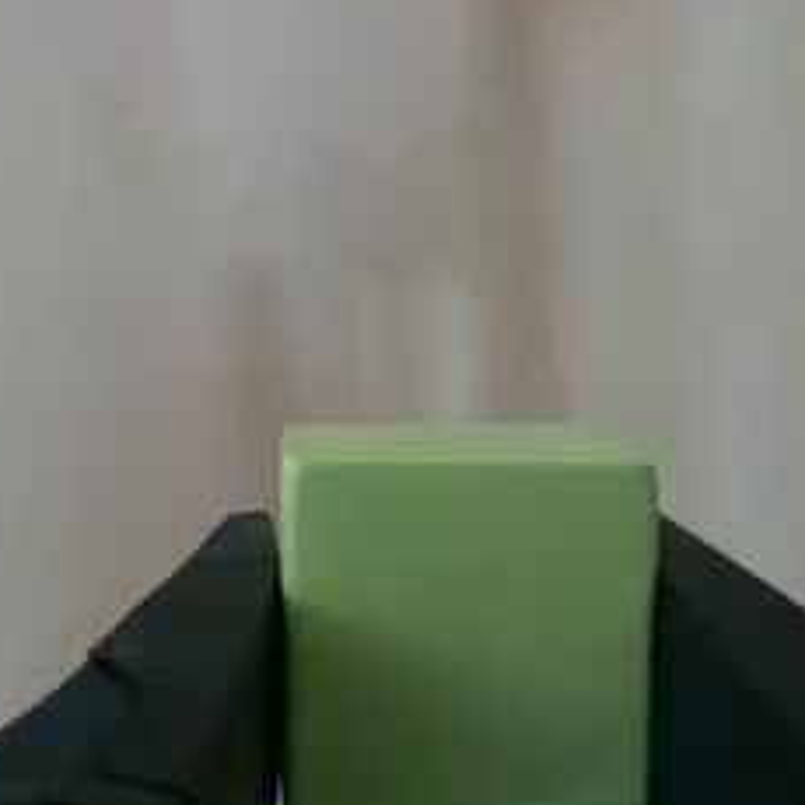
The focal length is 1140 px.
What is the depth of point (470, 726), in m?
0.086
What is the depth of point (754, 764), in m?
0.073
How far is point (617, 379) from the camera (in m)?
0.173
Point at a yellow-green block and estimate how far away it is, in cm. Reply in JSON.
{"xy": [467, 537], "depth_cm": 8.5}
